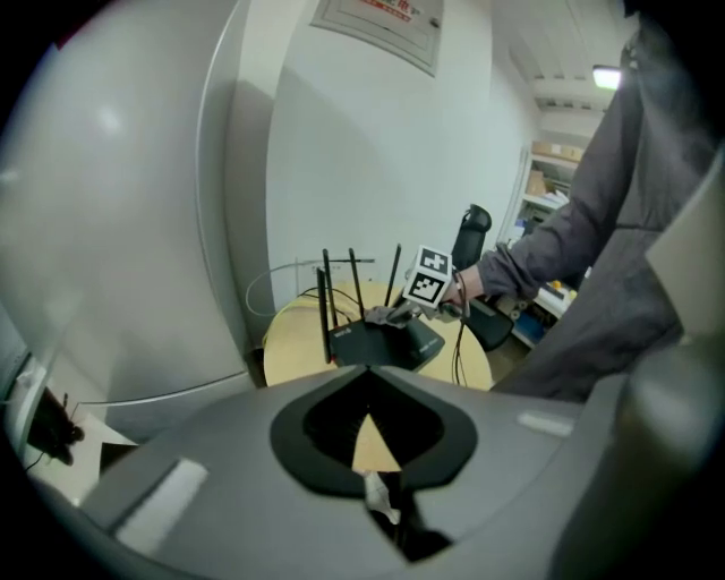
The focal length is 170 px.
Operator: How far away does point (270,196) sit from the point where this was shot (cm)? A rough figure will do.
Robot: 41
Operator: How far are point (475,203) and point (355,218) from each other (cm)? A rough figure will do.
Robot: 65
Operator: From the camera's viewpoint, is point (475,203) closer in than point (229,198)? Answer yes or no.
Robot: No
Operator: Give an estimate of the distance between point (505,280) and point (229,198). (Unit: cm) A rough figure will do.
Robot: 82
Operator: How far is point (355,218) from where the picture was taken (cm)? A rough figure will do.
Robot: 55
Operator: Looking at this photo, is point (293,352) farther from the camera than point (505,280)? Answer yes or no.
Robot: Yes
